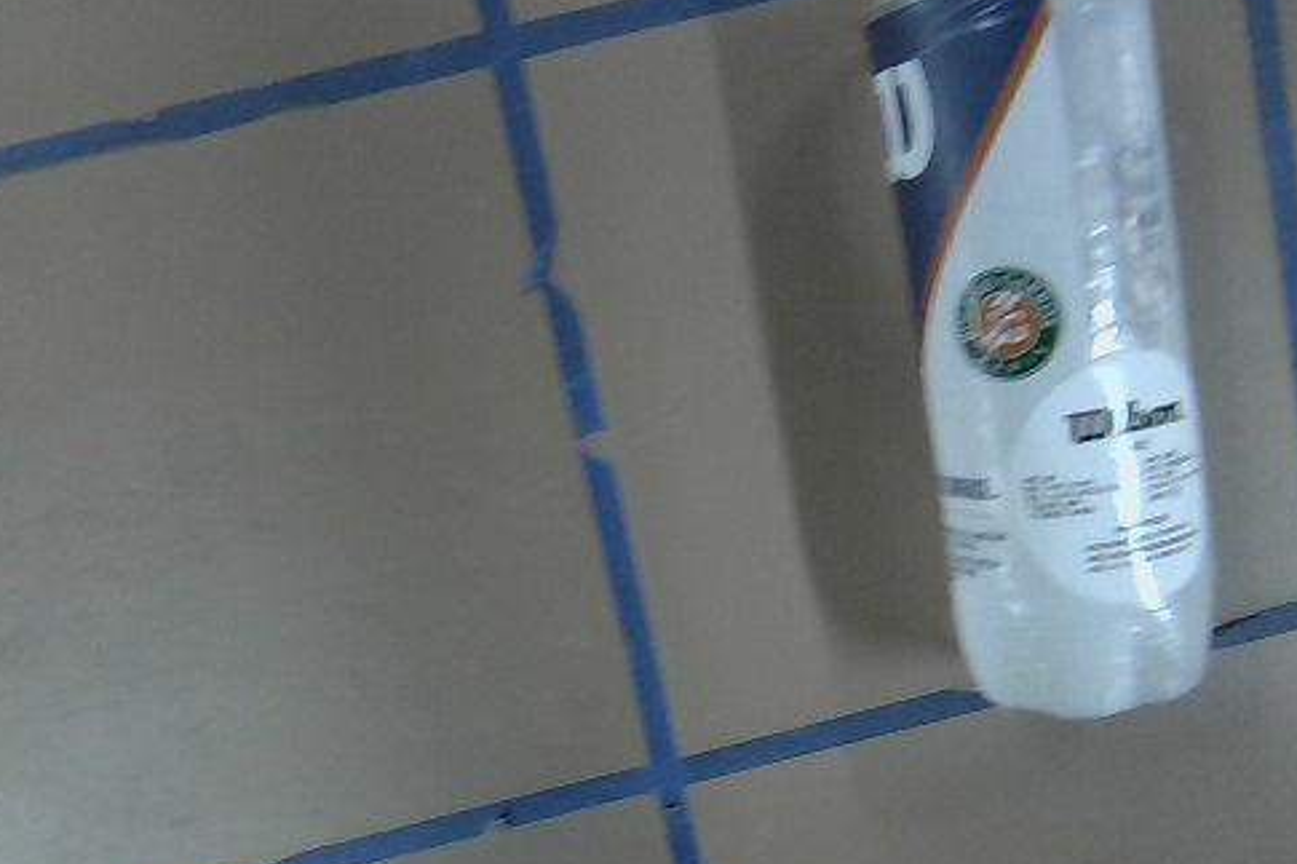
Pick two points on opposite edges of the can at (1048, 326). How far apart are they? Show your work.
Real size ≈ 7.0 cm
Endpoints: (922, 341), (1183, 310)
Apparent size = √((1183 - 922)² + (341 - 310)²) = 263 px
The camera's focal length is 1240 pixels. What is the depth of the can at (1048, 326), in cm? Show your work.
Distance from the camera = focal length · real size / apparent size = 1240 · 7.0 / 263 = 33.0 cm
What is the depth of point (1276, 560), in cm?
42.5
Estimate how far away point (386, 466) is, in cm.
39.6
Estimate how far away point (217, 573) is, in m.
0.399
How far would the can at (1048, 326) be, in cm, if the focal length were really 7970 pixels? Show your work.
Distance from the camera = focal length · real size / apparent size = 7970 · 7.0 / 263 = 212.1 cm
